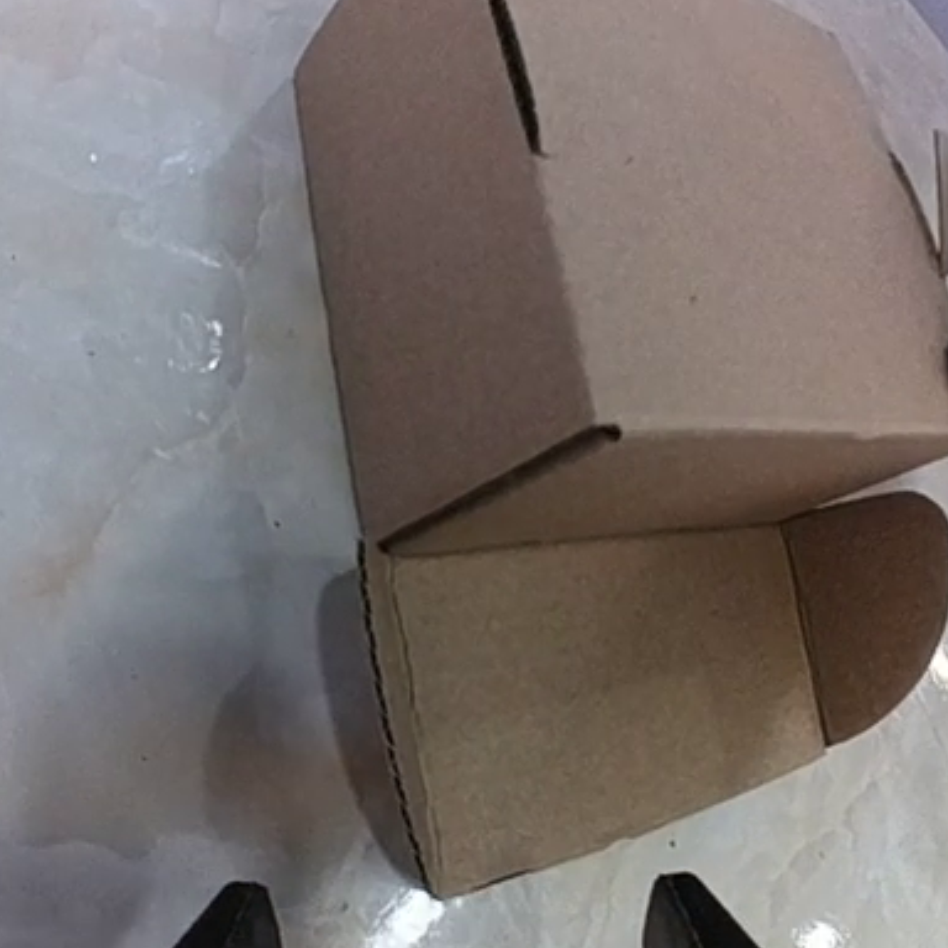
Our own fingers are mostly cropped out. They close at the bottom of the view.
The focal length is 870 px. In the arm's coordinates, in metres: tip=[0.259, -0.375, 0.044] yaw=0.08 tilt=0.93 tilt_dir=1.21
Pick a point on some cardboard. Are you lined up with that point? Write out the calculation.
Cardboard: pixel (635, 292)
Going straight down, the gripper lands at: (340, 889)
Gap right in the image: about 0.013 m
Gap up in the image: about 0.074 m
Image right, in the arm's axes = (cos(yaw), sin(yaw)) = (cos(0.08), sin(0.08)) = (0.997, 0.080)
Image up, in the arm's axes = (-sin(yaw), cos(yaw)) = (-0.080, 0.997)
Move = gap right * image right + gap up * image up = 0.013 * (0.997, 0.080) + 0.074 * (-0.080, 0.997) = (0.007, 0.075) m
Target = tip + move = (0.259, -0.375) + (0.007, 0.075) = (0.266, -0.300) m
Length of the move = sqrt(0.007^2 + 0.075^2) = 0.075 m
Lined up (within 0.02 m)? 0.075 >= 0.02, so no
